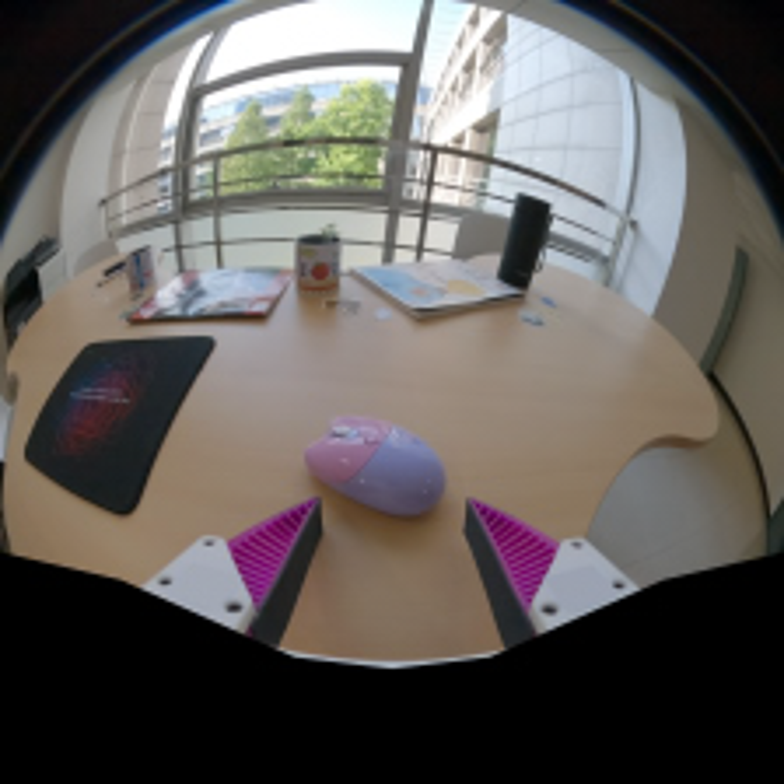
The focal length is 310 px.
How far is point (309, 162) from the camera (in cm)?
135.2
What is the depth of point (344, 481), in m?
0.194
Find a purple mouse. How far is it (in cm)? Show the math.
Pixel: (376, 463)
Opposite edges: (325, 437), (438, 493)
Size in the image = sqrt((438 - 325)^2 + (493 - 437)^2) = 126 px
Physical size ≈ 8.6 cm
Depth = focal length * physical size / size in the image = 310 * 8.6 / 126 = 21.2 cm
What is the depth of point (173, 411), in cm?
23.8
